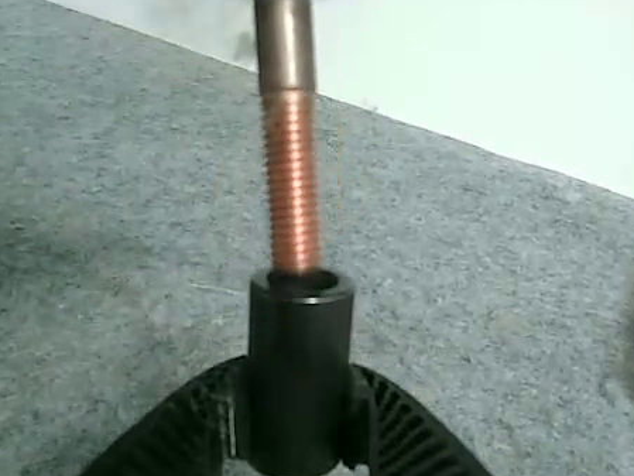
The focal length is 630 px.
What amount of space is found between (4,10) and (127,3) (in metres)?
0.109

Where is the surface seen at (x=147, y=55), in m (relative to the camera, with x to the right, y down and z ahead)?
(-0.137, -0.147, 0.525)

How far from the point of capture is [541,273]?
0.350m

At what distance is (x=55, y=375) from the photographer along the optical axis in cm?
25.4

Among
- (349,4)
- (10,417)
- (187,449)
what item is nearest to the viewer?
(187,449)

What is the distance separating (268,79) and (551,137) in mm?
375

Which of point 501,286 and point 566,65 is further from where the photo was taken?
point 566,65

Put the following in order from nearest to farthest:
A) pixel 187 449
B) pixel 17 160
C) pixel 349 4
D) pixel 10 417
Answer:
1. pixel 187 449
2. pixel 10 417
3. pixel 17 160
4. pixel 349 4

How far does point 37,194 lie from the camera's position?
1.154 ft

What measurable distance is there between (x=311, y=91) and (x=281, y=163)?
0.044ft

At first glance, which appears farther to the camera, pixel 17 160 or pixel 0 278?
pixel 17 160

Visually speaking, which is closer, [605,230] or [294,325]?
[294,325]

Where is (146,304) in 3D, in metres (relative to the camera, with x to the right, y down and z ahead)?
(-0.078, 0.030, 0.292)

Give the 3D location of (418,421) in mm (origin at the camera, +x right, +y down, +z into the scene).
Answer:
(17, 31, 106)

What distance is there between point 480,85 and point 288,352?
37.8cm

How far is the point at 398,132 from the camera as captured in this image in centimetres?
46.5

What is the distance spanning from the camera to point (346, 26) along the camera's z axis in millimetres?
470

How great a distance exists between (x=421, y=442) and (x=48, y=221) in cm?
28.3

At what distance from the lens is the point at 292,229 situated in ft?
0.362

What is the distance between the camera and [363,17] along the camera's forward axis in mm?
461

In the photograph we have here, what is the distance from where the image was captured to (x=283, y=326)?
4.28 inches

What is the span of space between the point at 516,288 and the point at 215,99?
10.34 inches

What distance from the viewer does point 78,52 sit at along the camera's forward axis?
0.511 meters
